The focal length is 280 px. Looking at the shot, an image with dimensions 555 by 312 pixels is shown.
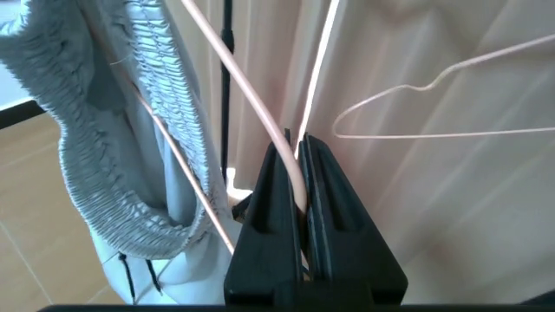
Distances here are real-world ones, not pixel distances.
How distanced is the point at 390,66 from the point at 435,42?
9.6 cm

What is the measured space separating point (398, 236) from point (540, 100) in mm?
555

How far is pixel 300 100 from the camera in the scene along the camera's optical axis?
0.784 meters

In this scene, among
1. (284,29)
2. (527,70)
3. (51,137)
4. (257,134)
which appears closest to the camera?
(527,70)

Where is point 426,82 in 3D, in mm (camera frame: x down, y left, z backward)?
(-151, -304, -566)

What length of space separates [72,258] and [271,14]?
3.648 feet

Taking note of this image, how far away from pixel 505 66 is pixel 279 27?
1.489ft

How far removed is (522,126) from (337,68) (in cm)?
37.3

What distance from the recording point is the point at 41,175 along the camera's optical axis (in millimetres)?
1255

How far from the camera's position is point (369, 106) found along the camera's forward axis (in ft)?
2.230

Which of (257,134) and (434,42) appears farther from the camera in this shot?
(257,134)

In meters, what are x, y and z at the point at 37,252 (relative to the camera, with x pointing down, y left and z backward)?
(0.360, 0.900, -1.054)

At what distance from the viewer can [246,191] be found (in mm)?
1292

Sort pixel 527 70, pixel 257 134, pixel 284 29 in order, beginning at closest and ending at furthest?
pixel 527 70 < pixel 284 29 < pixel 257 134

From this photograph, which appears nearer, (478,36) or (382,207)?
(478,36)

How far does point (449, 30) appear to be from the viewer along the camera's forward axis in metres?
0.495

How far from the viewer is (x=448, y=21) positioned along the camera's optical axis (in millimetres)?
488

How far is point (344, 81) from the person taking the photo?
657 mm

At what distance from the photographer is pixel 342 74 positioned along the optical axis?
648 mm

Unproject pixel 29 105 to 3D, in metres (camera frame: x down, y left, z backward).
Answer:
(-0.270, 1.276, -1.441)

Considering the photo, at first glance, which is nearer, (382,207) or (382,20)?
(382,20)

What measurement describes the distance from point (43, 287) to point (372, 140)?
3.956 feet

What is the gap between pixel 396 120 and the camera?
0.655m
